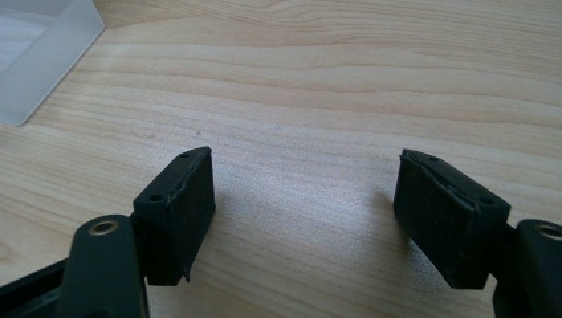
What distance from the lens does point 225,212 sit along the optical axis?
10.5 cm

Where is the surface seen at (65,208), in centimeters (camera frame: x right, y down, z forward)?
(-7.9, 1.8, 10.5)

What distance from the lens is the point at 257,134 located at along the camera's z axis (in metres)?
0.121

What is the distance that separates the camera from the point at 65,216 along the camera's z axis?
0.103 meters

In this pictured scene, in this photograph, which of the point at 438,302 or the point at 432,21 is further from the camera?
the point at 432,21

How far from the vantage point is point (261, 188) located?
109mm

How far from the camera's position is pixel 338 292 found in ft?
0.302

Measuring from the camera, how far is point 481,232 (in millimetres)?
62

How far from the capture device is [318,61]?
141 millimetres

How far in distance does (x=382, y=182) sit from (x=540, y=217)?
57 mm

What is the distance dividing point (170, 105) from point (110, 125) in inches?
1.02

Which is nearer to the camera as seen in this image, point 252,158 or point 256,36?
point 252,158

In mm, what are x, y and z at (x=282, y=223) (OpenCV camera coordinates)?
(1, 23, 103)

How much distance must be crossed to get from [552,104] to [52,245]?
211 millimetres

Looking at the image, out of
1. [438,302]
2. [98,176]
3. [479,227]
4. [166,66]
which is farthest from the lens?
[166,66]

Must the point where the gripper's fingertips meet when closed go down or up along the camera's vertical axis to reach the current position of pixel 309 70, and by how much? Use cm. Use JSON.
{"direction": "up", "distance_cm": 4.9}

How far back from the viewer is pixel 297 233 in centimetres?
10.1

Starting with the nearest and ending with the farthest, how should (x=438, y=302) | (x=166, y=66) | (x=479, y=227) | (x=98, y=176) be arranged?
(x=479, y=227) → (x=438, y=302) → (x=98, y=176) → (x=166, y=66)

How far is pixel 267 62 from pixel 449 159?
0.092 m

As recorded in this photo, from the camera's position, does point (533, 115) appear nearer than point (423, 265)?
No

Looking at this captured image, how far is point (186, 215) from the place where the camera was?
0.070 metres

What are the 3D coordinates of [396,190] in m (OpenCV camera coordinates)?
(0.038, 0.010, 0.094)

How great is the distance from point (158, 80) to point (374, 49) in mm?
107

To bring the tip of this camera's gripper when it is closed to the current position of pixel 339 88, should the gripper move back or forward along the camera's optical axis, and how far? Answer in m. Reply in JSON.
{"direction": "forward", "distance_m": 0.021}

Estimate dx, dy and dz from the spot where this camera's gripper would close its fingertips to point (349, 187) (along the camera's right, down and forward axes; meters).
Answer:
(0.017, 0.004, -0.003)

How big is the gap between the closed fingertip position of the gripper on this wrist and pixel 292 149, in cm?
1.2
